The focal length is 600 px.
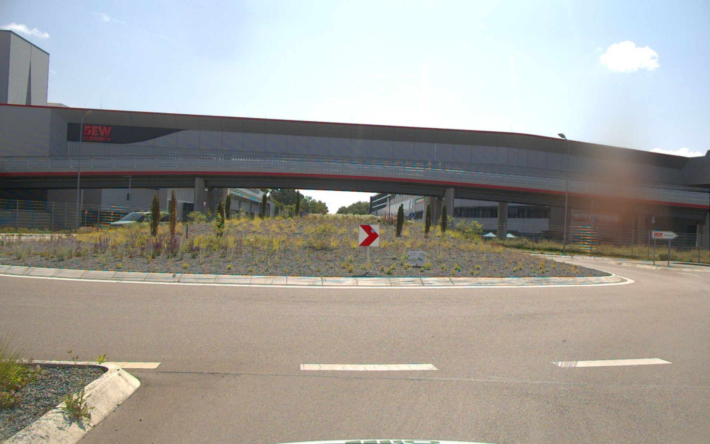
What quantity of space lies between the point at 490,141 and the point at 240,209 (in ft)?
142

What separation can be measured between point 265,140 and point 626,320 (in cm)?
6303

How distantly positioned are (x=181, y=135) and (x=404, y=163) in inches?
1040

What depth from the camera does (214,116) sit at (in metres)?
68.2

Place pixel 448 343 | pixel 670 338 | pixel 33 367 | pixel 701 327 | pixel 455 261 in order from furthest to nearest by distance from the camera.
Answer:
pixel 455 261 → pixel 701 327 → pixel 670 338 → pixel 448 343 → pixel 33 367

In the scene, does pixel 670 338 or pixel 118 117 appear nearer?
pixel 670 338

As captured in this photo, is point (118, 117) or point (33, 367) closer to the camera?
point (33, 367)

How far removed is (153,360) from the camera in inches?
247

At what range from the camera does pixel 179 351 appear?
6.70 metres

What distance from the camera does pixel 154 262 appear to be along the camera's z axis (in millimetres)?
15640

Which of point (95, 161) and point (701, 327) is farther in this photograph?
point (95, 161)

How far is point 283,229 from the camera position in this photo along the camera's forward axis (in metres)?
25.2

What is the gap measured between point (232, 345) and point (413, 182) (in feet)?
177

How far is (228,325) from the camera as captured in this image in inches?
325

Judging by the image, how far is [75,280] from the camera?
42.7 ft

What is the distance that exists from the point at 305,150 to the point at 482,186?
22.4m

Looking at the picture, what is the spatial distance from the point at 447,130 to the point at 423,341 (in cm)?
6377

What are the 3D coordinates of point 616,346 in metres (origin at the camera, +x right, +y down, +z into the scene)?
(3.36, 1.60, 7.86)

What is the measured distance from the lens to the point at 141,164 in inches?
2262

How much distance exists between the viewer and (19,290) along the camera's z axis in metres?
11.2

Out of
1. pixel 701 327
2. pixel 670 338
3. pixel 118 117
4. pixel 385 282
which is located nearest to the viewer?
pixel 670 338

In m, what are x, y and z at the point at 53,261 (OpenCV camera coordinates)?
(-8.21, 1.10, 15.93)

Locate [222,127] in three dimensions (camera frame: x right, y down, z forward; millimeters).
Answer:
(-16074, -10108, 69439)
